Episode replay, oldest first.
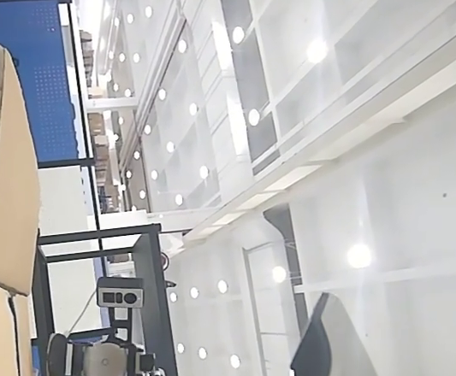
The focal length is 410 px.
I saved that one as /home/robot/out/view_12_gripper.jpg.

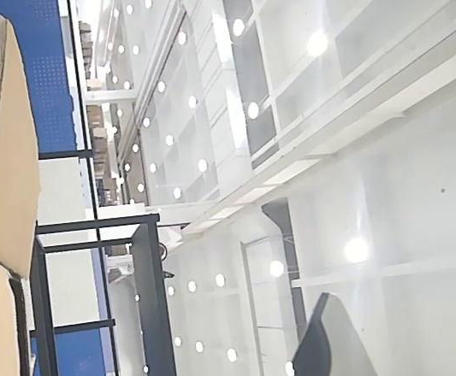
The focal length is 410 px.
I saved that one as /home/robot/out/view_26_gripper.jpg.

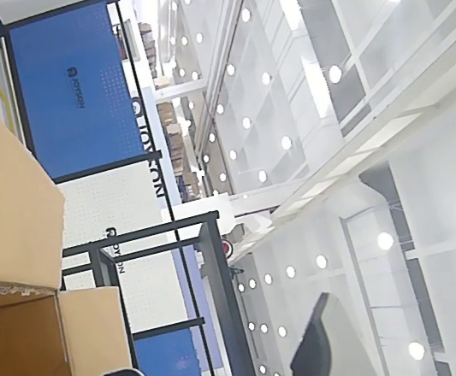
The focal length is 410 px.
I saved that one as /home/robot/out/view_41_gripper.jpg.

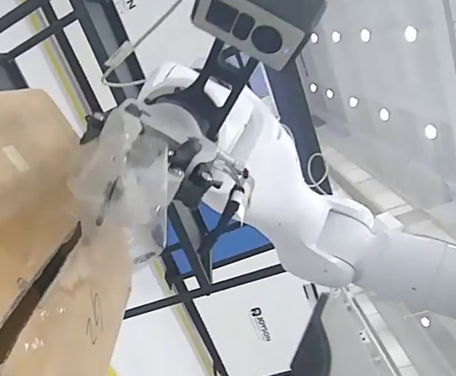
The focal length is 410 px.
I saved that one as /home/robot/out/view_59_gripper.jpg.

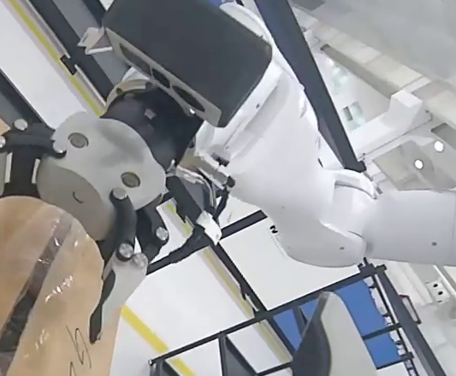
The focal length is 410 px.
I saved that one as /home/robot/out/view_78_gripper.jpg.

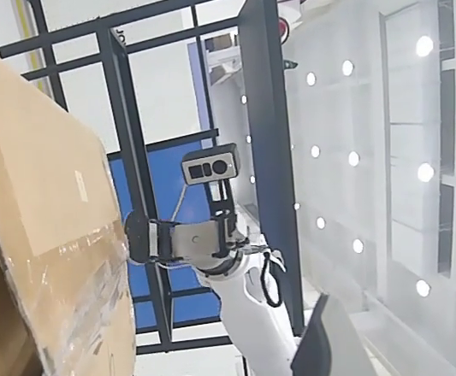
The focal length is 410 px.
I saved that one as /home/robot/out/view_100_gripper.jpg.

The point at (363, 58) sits 5.55 meters from the camera.
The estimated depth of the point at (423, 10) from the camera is 5.01 meters.
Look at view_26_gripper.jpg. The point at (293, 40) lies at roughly 5.33 meters from the camera.
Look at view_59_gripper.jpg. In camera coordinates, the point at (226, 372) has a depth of 3.42 meters.
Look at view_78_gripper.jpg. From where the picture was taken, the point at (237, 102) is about 0.18 meters away.
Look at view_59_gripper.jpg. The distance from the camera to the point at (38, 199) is 0.27 meters.
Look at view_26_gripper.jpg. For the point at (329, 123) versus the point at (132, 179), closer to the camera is the point at (329, 123).
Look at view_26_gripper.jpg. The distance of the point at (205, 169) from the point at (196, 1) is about 2.04 meters.
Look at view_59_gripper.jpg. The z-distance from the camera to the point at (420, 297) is 0.58 meters.
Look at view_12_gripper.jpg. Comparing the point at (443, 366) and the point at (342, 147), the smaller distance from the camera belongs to the point at (443, 366).
